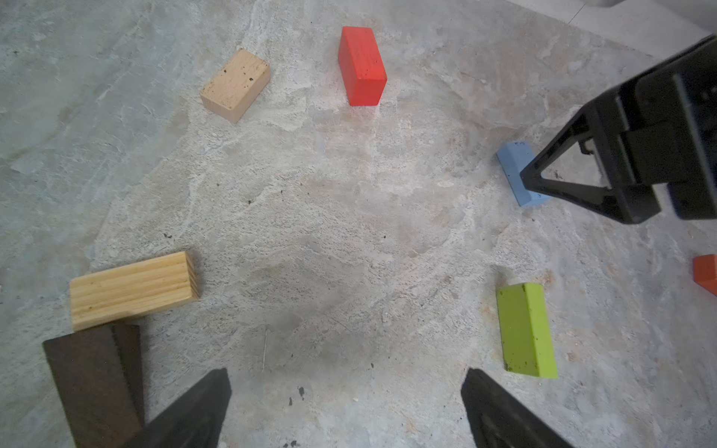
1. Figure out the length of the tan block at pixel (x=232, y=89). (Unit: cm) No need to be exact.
6 centimeters
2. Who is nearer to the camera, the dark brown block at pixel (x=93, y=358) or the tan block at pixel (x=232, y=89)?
the dark brown block
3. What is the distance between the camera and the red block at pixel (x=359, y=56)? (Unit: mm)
226 millimeters
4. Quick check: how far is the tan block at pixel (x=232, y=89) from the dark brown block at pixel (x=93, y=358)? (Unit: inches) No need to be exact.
8 inches
